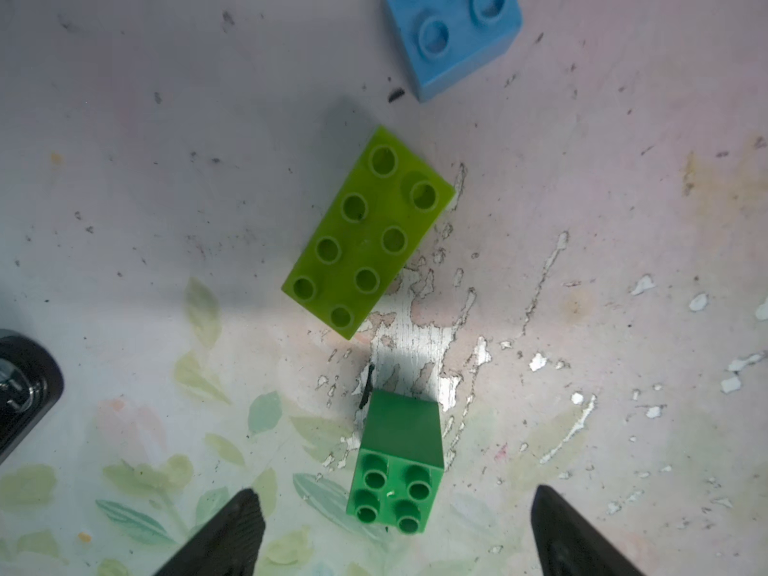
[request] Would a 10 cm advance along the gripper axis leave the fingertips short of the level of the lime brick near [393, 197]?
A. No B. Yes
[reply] A
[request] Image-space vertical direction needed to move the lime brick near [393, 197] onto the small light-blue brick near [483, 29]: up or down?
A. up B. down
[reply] A
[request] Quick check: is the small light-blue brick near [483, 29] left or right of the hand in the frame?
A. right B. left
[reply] A
